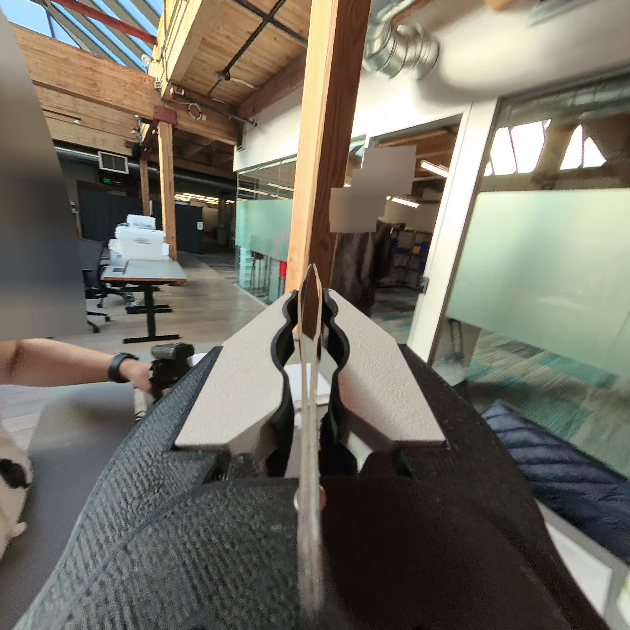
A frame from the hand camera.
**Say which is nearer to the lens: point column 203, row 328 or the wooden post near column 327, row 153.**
The wooden post near column 327, row 153

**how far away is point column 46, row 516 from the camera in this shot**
About 0.37 m

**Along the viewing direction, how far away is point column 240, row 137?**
About 4.98 m

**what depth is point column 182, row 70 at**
About 3.36 m

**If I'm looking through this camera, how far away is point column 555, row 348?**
About 1.61 m

